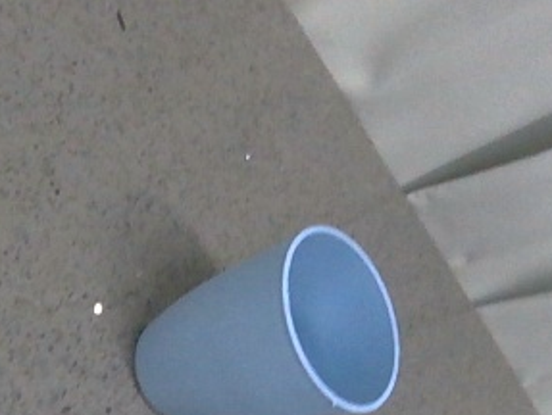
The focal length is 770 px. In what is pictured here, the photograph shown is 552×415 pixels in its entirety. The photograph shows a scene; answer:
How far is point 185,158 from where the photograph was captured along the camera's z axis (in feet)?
1.441

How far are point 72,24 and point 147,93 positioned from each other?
0.054m

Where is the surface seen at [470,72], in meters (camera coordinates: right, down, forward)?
(0.141, -0.096, 0.583)

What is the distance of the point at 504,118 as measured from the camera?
58.9 centimetres

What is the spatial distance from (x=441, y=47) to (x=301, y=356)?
0.365m

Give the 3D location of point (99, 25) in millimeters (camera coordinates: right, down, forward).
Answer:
(-95, -96, 425)

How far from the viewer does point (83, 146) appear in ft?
1.246

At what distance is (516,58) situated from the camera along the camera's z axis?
22.31 inches

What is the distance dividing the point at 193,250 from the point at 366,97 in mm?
261

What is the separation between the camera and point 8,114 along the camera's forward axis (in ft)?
1.150

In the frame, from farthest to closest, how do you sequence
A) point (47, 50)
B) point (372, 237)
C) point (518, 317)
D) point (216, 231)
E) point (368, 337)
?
point (518, 317) > point (372, 237) > point (216, 231) > point (47, 50) > point (368, 337)

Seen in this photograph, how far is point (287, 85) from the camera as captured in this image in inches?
22.10

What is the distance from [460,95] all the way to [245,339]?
35.7cm

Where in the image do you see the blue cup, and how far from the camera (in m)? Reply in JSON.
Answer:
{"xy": [224, 354], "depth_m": 0.305}

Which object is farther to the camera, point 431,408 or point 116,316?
point 431,408

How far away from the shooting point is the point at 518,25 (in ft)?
1.828

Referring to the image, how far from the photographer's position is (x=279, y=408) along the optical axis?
0.302m

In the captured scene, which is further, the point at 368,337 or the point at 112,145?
the point at 112,145
